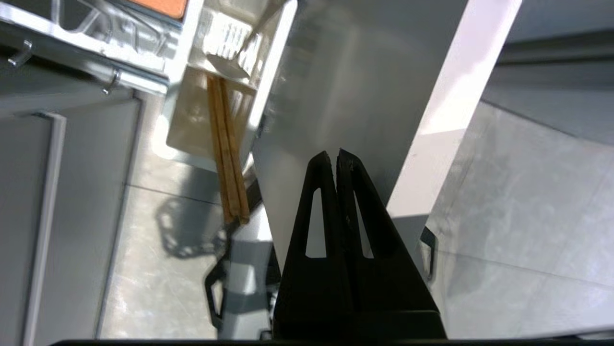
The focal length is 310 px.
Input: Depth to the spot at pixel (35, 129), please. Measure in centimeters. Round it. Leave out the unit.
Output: 36
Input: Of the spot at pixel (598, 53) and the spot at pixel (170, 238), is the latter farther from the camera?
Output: Yes
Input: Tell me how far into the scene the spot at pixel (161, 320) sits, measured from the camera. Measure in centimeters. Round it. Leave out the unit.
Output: 98
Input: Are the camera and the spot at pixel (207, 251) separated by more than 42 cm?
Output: Yes
